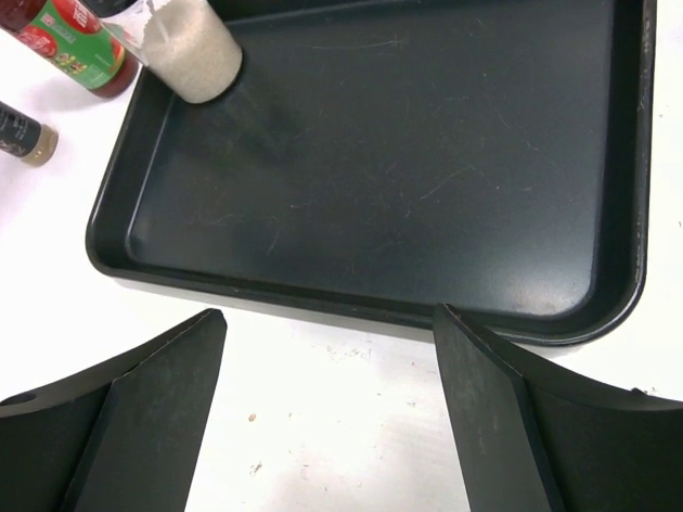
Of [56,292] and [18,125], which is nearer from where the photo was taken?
[56,292]

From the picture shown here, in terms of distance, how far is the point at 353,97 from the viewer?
0.29 m

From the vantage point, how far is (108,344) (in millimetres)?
300

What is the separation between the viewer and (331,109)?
0.950 feet

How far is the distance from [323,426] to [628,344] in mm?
155

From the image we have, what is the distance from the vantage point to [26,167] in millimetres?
399

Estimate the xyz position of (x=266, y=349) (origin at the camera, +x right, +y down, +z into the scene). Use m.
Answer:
(-0.045, 0.056, 0.255)

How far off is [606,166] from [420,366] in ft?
0.46

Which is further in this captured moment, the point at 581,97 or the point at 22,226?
the point at 22,226

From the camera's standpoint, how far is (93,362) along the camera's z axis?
0.30m

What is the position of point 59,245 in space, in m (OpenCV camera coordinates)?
(-0.234, -0.009, 0.350)

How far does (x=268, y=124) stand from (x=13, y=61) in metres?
0.37

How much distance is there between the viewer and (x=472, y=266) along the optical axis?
0.740ft

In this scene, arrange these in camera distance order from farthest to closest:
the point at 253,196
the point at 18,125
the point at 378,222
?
1. the point at 18,125
2. the point at 253,196
3. the point at 378,222

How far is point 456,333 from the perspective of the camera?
0.389ft

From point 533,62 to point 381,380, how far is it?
202mm

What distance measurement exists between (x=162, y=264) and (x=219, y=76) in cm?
14.5

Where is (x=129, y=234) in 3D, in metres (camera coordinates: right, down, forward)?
(-0.161, -0.016, 0.324)

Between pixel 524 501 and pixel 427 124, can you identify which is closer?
pixel 524 501

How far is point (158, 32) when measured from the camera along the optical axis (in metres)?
0.27

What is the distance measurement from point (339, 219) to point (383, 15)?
15.3 centimetres

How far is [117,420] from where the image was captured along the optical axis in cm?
8.0

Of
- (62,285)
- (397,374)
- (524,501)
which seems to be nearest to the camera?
(524,501)
